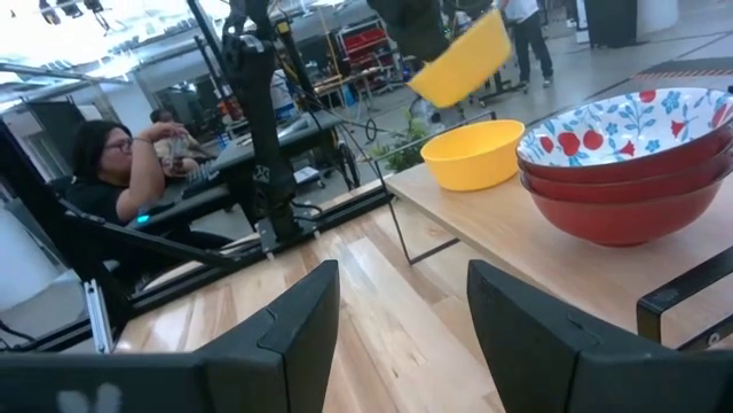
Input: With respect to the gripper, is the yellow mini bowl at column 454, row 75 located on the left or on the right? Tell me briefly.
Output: That's right.
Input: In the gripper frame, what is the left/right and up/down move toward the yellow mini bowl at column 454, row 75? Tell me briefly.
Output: It's 8.5 cm right and 5.0 cm up.
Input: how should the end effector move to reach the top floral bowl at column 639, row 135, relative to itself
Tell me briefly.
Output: Should be 18.9 cm right, 1.1 cm up and 17.6 cm forward.
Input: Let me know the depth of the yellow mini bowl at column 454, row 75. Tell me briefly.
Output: I'd estimate 41.4 cm.
